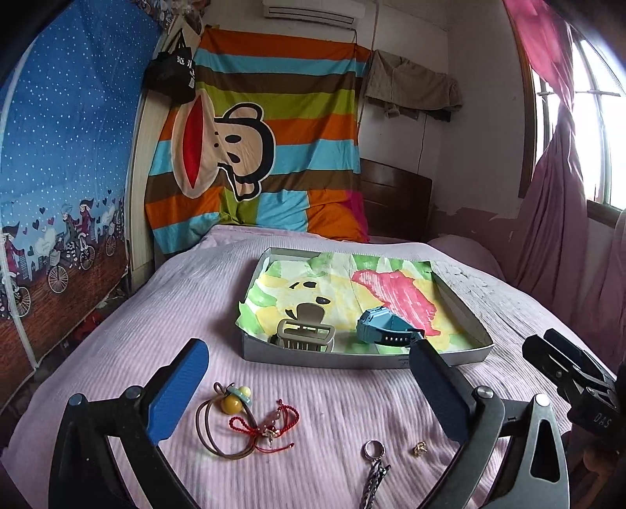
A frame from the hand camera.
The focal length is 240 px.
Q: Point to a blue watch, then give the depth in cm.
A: 381,333, 26 cm
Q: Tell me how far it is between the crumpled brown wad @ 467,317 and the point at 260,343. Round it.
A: I don't see a crumpled brown wad.
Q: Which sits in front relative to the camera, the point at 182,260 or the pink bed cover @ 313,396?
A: That would be the pink bed cover @ 313,396.
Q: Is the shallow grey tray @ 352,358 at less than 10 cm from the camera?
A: nope
